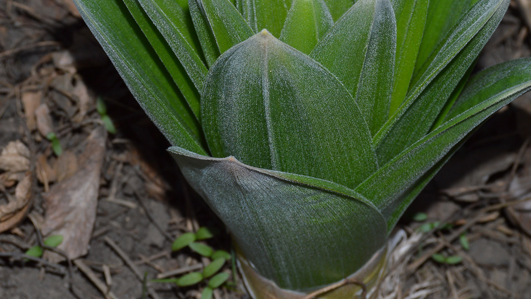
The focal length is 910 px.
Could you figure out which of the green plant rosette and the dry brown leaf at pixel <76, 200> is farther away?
dry brown leaf
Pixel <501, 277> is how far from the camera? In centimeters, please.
36.8
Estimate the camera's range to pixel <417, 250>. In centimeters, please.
36.8
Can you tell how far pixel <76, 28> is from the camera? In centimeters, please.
37.4
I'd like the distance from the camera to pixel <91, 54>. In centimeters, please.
36.5
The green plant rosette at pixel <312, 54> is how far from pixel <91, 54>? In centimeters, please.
14.5
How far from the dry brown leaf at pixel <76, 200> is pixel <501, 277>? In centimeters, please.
17.0
